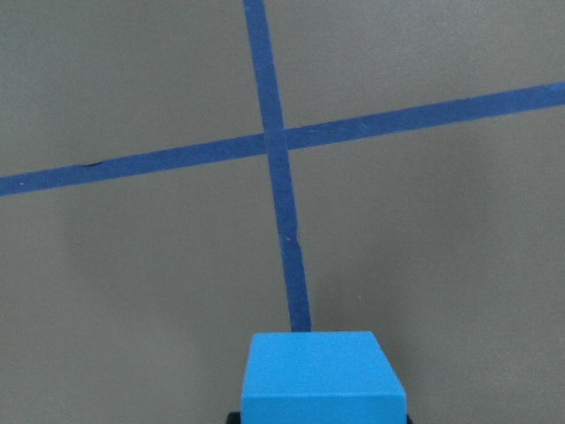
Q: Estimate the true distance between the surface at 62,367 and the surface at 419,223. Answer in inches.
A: 7.7
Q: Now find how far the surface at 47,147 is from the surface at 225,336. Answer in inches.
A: 5.3
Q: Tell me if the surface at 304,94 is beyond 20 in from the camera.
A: no
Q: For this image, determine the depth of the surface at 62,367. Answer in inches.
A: 8.4
